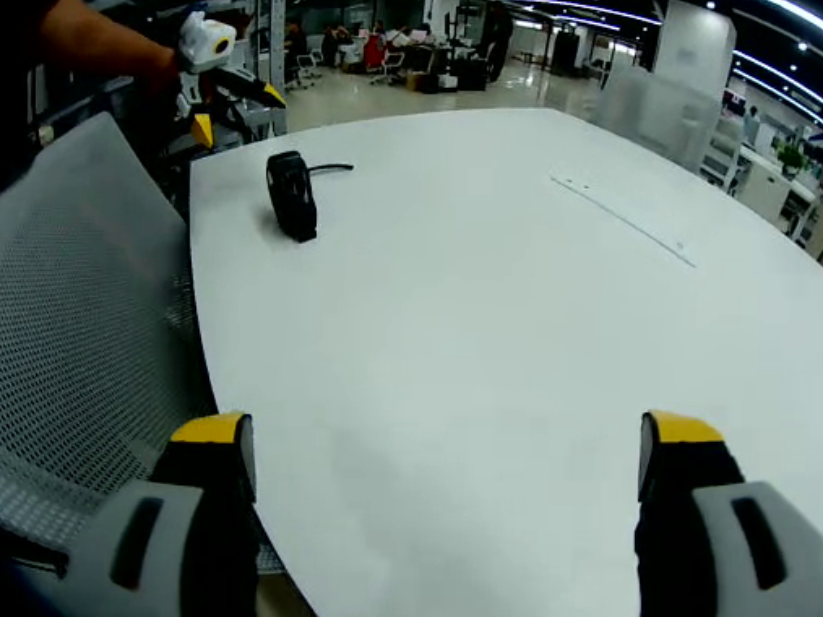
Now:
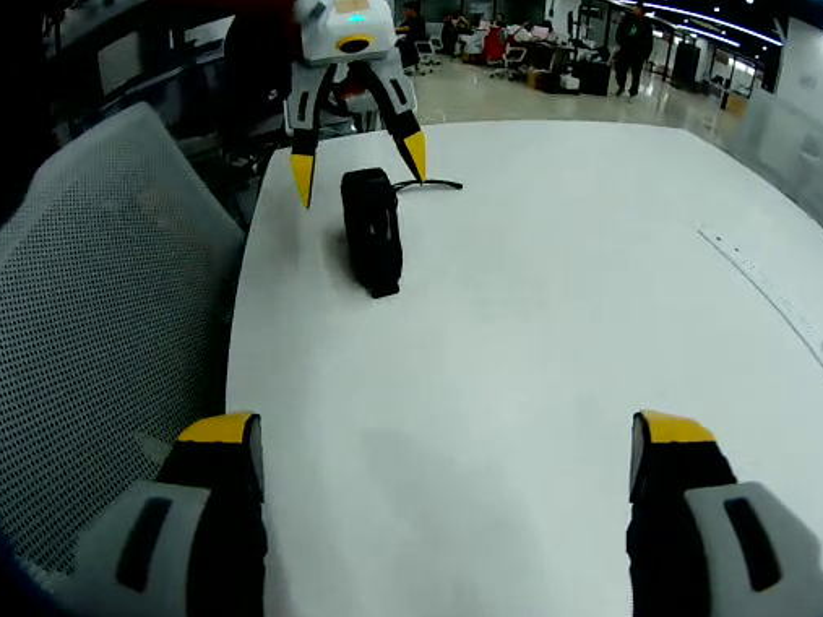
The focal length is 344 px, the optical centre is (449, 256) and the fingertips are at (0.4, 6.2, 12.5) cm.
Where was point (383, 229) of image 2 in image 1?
[302, 192]
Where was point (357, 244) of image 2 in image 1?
[280, 206]
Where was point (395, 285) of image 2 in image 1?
[314, 231]
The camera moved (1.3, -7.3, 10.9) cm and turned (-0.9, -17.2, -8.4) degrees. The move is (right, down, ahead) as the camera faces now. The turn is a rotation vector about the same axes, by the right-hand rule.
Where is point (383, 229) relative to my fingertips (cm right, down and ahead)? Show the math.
In image 1: (302, 192)
Lens distortion: too large to triangulate
Depth by eye ≈ 27.5 cm
Right of the camera = (x − centre x) × depth ÷ focal length = (383 − 449) × 27.5 ÷ 344 = -5.3 cm
Down from the camera = (y − centre y) × depth ÷ focal length = (229 − 256) × 27.5 ÷ 344 = -2.2 cm
Offset = (right, down, depth) − fingertips = (-5.3, -2.2, 27.5) − (0.4, 6.2, 12.5) = (-5.7, -8.4, 15.0) cm
Is that point where the fingertips would close? no
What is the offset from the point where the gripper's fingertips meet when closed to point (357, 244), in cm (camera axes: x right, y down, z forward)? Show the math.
In image 1: (280, 206)
Lens distortion: too large to triangulate
Depth by eye ≈ 27.9 cm
Right of the camera = (x − centre x) × depth ÷ focal length = (357 − 449) × 27.9 ÷ 344 = -7.5 cm
Down from the camera = (y − centre y) × depth ÷ focal length = (244 − 256) × 27.9 ÷ 344 = -1.0 cm
Offset = (right, down, depth) − fingertips = (-7.5, -1.0, 27.9) − (0.4, 6.2, 12.5) = (-7.9, -7.2, 15.4) cm
Is that point where the fingertips would close? no
